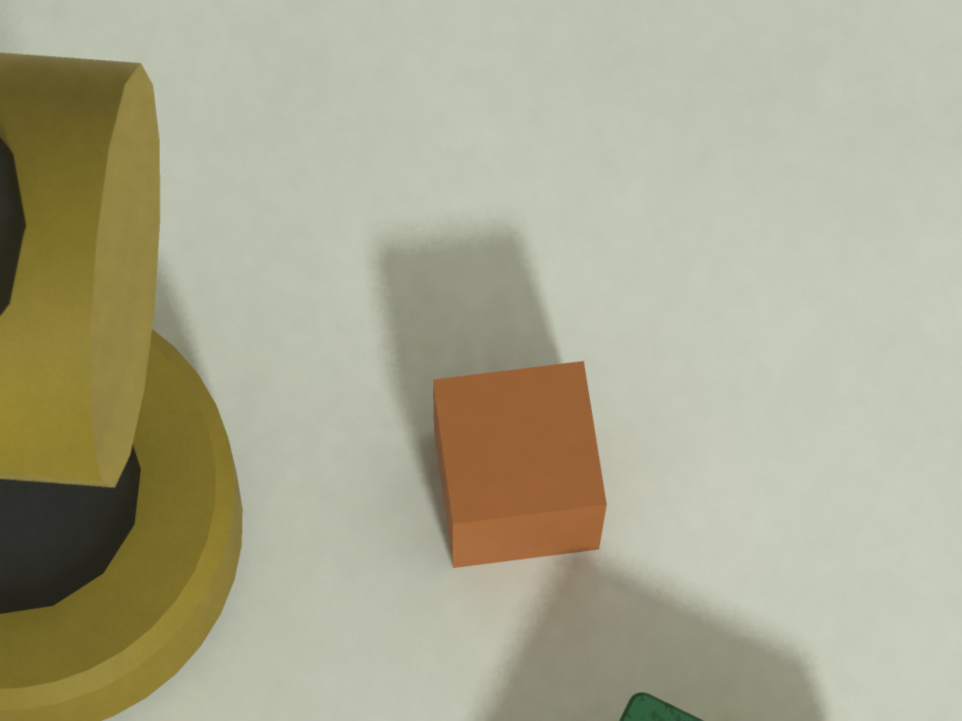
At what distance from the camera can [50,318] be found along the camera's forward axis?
0.474 metres

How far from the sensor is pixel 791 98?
2.352 feet

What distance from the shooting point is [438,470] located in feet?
2.231

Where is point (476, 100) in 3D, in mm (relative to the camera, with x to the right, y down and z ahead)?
(-1, -67, 716)

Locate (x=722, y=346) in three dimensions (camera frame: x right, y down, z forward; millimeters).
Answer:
(61, -3, 692)

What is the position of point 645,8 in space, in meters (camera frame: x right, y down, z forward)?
(0.043, -0.093, 0.726)

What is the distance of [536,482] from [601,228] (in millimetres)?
89

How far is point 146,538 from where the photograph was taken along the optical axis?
637mm

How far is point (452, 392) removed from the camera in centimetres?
64.9

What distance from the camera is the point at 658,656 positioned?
664mm

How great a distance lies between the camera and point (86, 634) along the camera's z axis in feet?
2.062

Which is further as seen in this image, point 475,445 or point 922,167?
point 922,167

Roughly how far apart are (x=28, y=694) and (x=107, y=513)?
4.8 centimetres

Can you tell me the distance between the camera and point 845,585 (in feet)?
2.201

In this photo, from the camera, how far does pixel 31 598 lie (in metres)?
0.623

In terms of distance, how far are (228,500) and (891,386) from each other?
17.0 centimetres

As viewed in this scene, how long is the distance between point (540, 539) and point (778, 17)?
0.162 metres

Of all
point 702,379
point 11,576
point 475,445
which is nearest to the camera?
point 11,576

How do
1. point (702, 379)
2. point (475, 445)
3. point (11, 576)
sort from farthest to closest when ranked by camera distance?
point (702, 379) → point (475, 445) → point (11, 576)

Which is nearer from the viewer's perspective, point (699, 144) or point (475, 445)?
point (475, 445)

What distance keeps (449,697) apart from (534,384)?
78mm

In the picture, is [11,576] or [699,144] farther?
[699,144]

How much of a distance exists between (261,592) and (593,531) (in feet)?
0.269
